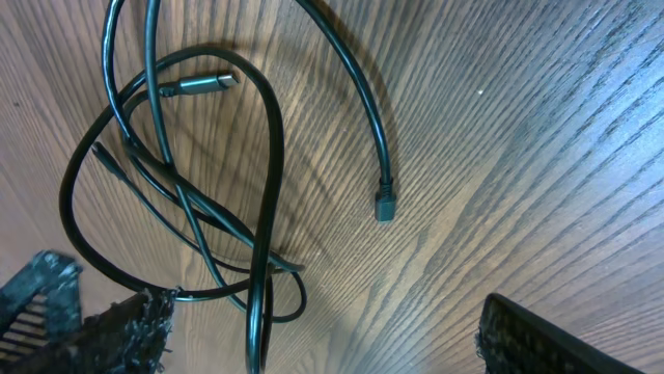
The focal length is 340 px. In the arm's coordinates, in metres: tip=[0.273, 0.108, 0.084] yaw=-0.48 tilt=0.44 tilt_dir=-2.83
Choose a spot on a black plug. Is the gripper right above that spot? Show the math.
Black plug: pixel (386, 197)
Where the gripper would land: (385, 151)
Error right in the image ≈ 0.004 m
Error up in the image ≈ -0.031 m
Image right, in the arm's axes = (cos(yaw), sin(yaw)) = (cos(-0.48), sin(-0.48)) = (0.887, -0.462)
Image up, in the arm's axes = (-sin(yaw), cos(yaw)) = (0.462, 0.887)
Move = error right × image right + error up × image up = 0.004 × (0.887, -0.462) + (-0.031) × (0.462, 0.887) = (-0.011, -0.029) m
New position = tip + move = (0.273, 0.108) + (-0.011, -0.029) = (0.262, 0.079) m
Distance to move = √((-0.011)² + (-0.029)²) = 0.031 m
Lined up (within 0.02 m)? 0.031 ≥ 0.02, so no
